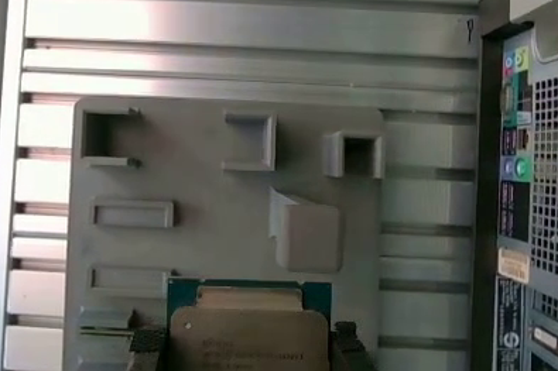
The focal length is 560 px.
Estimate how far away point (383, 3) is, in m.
0.405
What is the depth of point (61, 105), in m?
0.408
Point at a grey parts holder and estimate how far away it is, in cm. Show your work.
Pixel: (230, 175)
Endpoints: (70, 241), (378, 247)
Size in the image = sqrt((378 - 70)^2 + (247 - 241)^2) = 308 px
Physical size: about 21.5 cm
Distance from the camera = focal length * physical size / size in the image = 560 * 21.5 / 308 = 39.1 cm
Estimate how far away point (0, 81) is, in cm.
41.3
